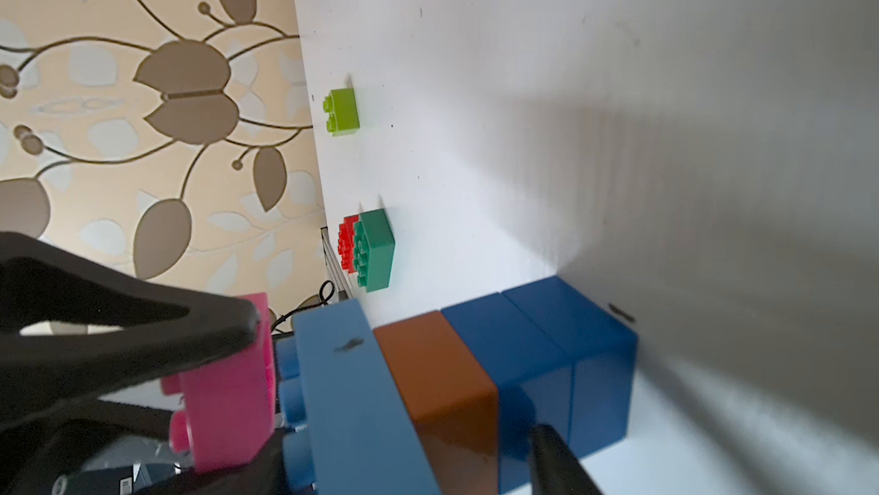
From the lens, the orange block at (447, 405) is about 8 centimetres away.
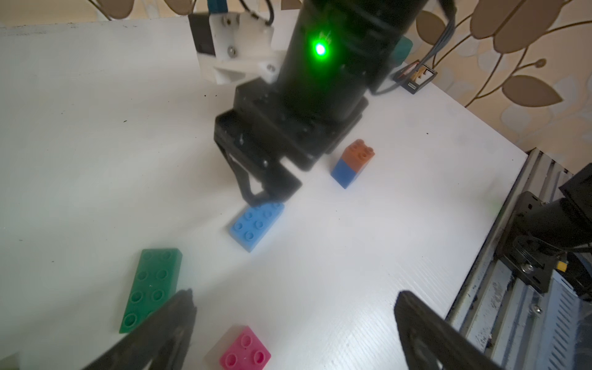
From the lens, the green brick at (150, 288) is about 18 centimetres away.
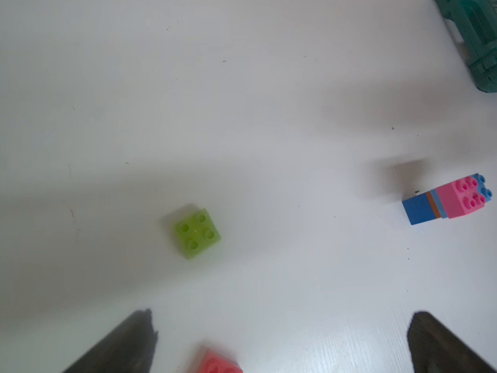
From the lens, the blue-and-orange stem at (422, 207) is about 32 centimetres away.
